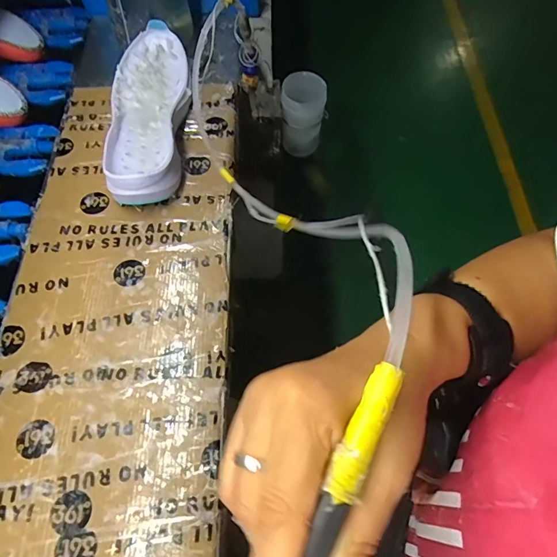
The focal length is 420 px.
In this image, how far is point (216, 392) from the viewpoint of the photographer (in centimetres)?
41.0

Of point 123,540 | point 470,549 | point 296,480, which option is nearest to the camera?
point 296,480

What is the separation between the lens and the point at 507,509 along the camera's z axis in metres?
0.183

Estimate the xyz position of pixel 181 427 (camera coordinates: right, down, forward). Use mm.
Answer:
(-91, 140, 395)

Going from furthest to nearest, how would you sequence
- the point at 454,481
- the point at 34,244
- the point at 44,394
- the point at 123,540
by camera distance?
1. the point at 34,244
2. the point at 44,394
3. the point at 123,540
4. the point at 454,481

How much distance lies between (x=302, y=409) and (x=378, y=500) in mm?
44

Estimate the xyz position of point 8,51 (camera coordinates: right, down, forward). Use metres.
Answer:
(-0.435, -0.366, 0.677)

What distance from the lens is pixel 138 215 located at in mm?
502

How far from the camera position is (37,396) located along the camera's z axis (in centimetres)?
40.8

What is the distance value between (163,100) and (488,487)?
1.850 ft

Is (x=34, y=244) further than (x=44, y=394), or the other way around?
(x=34, y=244)

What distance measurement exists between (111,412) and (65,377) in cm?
6.2

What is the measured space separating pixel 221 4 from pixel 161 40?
0.500 feet

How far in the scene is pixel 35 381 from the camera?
41.5 cm

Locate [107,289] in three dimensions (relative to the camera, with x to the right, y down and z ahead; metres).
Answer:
(-0.188, 0.012, 0.461)

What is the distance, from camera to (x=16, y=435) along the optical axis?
39.2cm

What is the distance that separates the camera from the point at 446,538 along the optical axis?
209mm

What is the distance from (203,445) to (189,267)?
18.9 centimetres

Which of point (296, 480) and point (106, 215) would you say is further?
point (106, 215)

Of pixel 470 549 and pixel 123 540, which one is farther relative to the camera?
pixel 123 540

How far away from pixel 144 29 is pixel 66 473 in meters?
0.562

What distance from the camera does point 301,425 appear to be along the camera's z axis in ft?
0.487

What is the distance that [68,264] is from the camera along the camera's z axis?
18.61 inches
